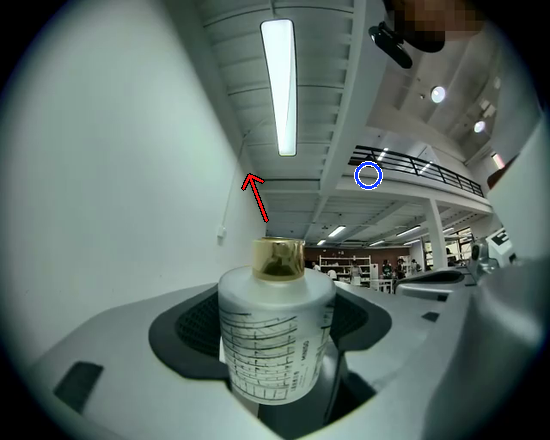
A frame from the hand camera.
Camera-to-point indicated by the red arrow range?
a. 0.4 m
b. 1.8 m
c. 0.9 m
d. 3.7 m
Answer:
b. 1.8 m
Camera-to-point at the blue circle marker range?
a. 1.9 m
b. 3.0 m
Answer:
a. 1.9 m
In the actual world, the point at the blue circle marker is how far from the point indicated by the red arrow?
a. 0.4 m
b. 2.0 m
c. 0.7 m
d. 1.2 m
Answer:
b. 2.0 m
